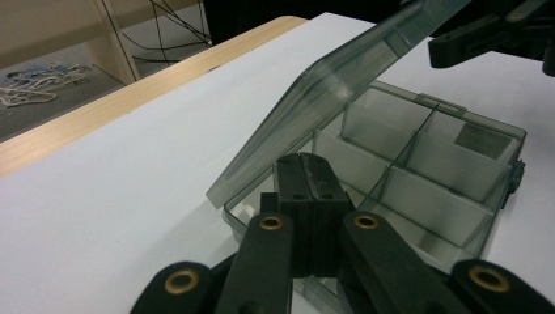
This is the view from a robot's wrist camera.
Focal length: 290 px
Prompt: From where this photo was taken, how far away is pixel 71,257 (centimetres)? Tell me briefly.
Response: The depth is 19.9 cm.

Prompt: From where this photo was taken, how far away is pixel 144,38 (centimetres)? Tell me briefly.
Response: The depth is 197.0 cm.

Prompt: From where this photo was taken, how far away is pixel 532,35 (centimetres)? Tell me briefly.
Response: The depth is 17.2 cm.

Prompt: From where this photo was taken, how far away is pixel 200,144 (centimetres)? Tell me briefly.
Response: The depth is 27.9 cm.

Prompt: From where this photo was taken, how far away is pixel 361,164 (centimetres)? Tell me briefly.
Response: The depth is 21.1 cm.

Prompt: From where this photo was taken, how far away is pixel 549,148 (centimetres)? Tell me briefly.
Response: The depth is 25.9 cm.

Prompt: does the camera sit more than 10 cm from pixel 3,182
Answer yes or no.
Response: yes

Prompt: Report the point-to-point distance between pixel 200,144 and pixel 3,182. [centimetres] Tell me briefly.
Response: 17.5 cm

